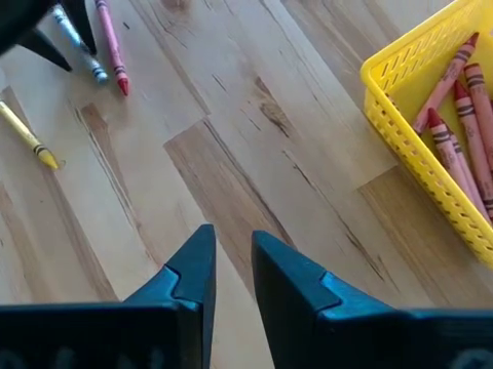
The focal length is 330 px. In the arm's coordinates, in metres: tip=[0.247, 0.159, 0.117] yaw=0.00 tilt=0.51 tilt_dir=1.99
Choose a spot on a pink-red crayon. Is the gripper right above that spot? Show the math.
Pink-red crayon: pixel (492, 138)
Going straight down, the gripper lands at: (266, 229)
Gap right in the image ≈ 0.139 m
Gap up in the image ≈ 0.057 m
Image right, in the arm's axes = (cos(yaw), sin(yaw)) = (cos(0.00), sin(0.00)) = (1.000, 0.000)
Image up, in the arm's axes = (-sin(yaw), cos(yaw)) = (0.000, 1.000)
Move = gap right · image right + gap up · image up = 0.139 · (1.000, 0.000) + 0.057 · (0.000, 1.000) = (0.139, 0.057) m
New position = tip + move = (0.247, 0.159) + (0.139, 0.057) = (0.386, 0.216) m
Distance to move = √(0.139² + 0.057²) = 0.150 m
Lined up (within 0.02 m)? 0.150 ≥ 0.02, so no
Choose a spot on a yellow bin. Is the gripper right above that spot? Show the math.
Yellow bin: pixel (403, 71)
Going straight down, the gripper lands at: (266, 229)
Gap right in the image ≈ 0.089 m
Gap up in the image ≈ 0.100 m
Image right, in the arm's axes = (cos(yaw), sin(yaw)) = (cos(0.00), sin(0.00)) = (1.000, 0.000)
Image up, in the arm's axes = (-sin(yaw), cos(yaw)) = (0.000, 1.000)
Move = gap right · image right + gap up · image up = 0.089 · (1.000, 0.000) + 0.100 · (0.000, 1.000) = (0.089, 0.100) m
New position = tip + move = (0.247, 0.159) + (0.089, 0.100) = (0.336, 0.259) m
Distance to move = √(0.089² + 0.100²) = 0.134 m
Lined up (within 0.02 m)? 0.134 ≥ 0.02, so no
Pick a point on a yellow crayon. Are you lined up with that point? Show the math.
Yellow crayon: pixel (40, 150)
Going straight down, the gripper lands at: (266, 229)
Gap right in the image ≈ -0.176 m
Gap up in the image ≈ 0.062 m
Image right, in the arm's axes = (cos(yaw), sin(yaw)) = (cos(0.00), sin(0.00)) = (1.000, 0.000)
Image up, in the arm's axes = (-sin(yaw), cos(yaw)) = (0.000, 1.000)
Move = gap right · image right + gap up · image up = -0.176 · (1.000, 0.000) + 0.062 · (0.000, 1.000) = (-0.176, 0.062) m
New position = tip + move = (0.247, 0.159) + (-0.176, 0.062) = (0.071, 0.221) m
Distance to move = √((-0.176)² + 0.062²) = 0.187 m
Lined up (within 0.02 m)? 0.187 ≥ 0.02, so no
